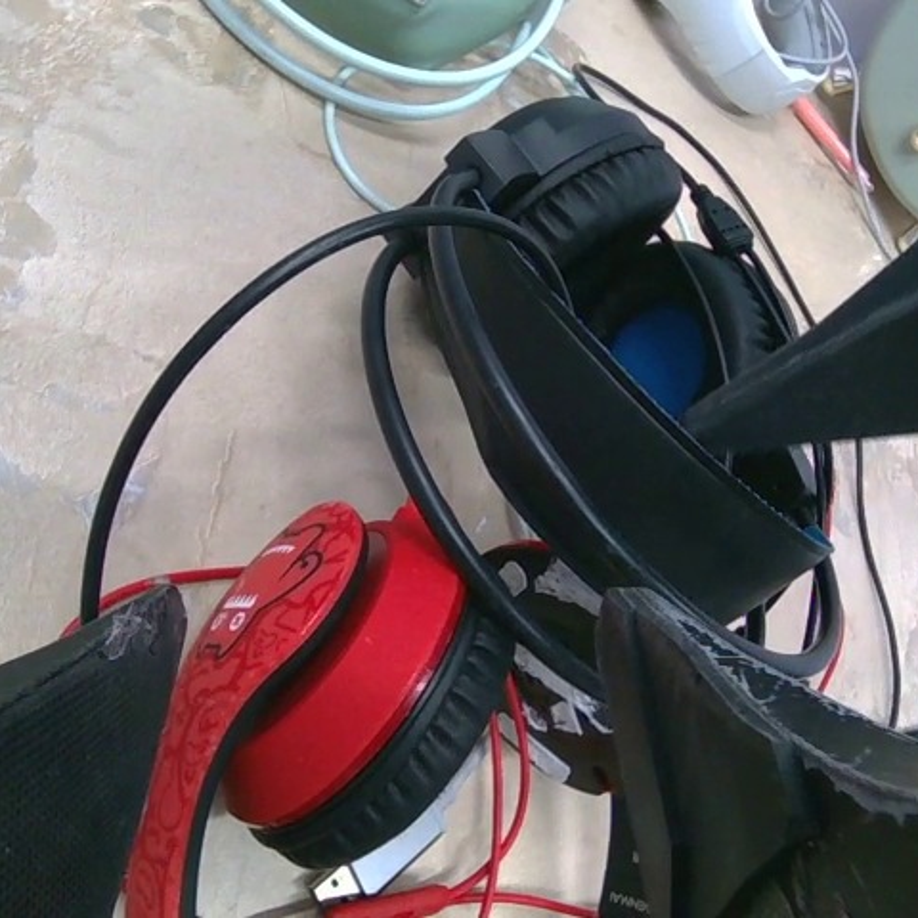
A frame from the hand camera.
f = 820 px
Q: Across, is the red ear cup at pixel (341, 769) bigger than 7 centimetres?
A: no
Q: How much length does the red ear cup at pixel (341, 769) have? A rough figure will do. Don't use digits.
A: seven centimetres
